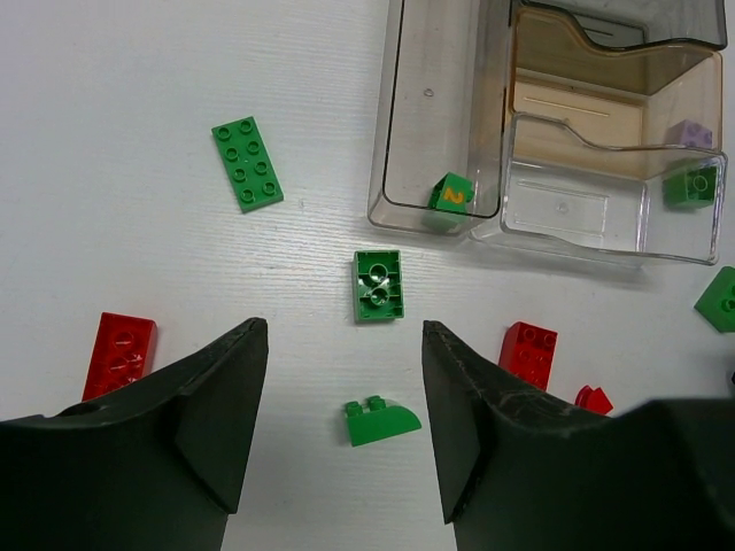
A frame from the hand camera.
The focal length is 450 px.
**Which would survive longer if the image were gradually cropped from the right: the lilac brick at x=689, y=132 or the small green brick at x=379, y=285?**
The small green brick.

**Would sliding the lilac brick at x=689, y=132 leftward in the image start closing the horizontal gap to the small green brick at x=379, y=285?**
Yes.

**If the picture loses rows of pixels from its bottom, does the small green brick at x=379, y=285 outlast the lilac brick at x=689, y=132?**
No.

